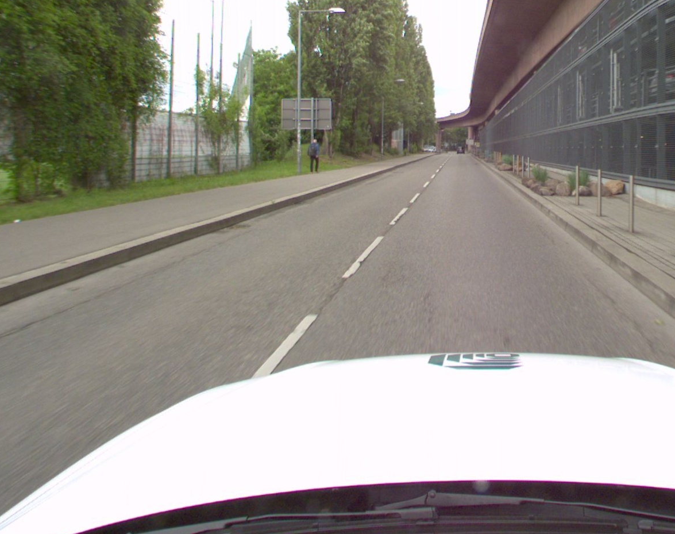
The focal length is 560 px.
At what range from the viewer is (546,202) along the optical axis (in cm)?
1256

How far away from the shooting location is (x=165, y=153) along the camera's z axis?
72.1 feet

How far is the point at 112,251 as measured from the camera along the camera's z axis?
8.71 metres

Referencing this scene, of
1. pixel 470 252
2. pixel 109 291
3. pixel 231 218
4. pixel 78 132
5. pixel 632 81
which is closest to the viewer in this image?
pixel 109 291

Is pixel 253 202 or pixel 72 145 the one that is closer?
pixel 253 202

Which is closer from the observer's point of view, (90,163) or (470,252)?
(470,252)

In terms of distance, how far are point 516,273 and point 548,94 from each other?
24685mm

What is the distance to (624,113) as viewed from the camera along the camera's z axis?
46.6ft

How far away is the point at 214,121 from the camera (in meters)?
25.5

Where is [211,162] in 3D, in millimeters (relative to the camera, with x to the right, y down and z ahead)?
(-5346, -4617, 26126)

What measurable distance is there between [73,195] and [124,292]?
10655mm

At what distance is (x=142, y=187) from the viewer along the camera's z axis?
20.3m

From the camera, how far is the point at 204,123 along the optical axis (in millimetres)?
25308

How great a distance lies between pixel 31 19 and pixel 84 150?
383 cm

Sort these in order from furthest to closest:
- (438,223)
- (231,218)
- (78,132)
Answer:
(78,132) > (231,218) > (438,223)

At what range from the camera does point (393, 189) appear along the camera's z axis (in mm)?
20654

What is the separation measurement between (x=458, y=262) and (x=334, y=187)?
551 inches

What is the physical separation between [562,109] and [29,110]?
19.9 m

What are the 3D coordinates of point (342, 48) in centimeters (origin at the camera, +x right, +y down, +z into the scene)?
(33, -1552, 3957)

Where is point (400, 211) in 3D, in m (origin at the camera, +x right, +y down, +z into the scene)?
(1.57, -1.27, 13.52)

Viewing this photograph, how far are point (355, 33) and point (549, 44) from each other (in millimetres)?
14171

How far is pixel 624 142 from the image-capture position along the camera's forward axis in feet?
47.1
